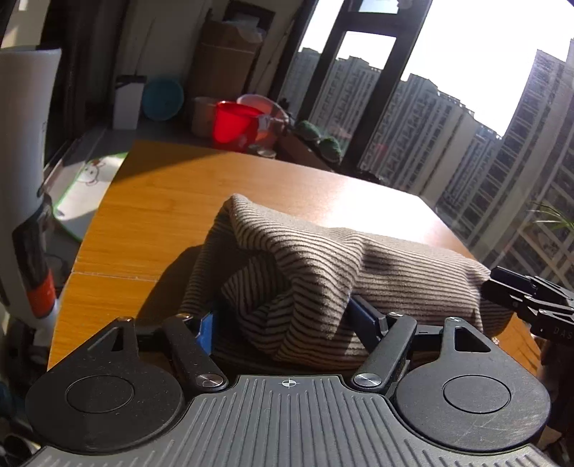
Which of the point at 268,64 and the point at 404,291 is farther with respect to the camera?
the point at 268,64

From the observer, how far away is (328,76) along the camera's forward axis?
1699 millimetres

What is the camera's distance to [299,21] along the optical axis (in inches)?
74.68

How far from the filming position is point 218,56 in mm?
1688

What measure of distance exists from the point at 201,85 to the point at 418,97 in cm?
162.0

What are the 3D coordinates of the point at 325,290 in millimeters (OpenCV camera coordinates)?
(17, 23, 119)

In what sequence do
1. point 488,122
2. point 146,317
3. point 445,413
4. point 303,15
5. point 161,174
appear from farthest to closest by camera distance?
point 303,15, point 488,122, point 161,174, point 146,317, point 445,413

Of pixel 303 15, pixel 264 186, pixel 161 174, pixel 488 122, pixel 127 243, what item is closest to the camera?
pixel 127 243

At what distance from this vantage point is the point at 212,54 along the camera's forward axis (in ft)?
5.47

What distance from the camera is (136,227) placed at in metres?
0.21

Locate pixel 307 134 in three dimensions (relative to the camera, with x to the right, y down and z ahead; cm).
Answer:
(14.2, -72.7, 176.4)

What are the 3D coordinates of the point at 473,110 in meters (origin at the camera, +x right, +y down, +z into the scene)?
(0.821, -0.567, 0.876)

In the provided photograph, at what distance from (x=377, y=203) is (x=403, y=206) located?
81 mm

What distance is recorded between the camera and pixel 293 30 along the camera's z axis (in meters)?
1.96

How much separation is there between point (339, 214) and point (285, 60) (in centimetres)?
242.8

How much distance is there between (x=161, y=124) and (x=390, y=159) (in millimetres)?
1680

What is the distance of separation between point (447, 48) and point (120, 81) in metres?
2.01

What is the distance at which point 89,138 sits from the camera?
4.216 feet

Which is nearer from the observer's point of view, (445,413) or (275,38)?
(445,413)

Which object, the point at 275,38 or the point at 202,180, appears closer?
the point at 202,180

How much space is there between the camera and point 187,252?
212 mm

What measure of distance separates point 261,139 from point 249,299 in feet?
5.84

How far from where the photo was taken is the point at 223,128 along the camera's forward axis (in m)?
1.54
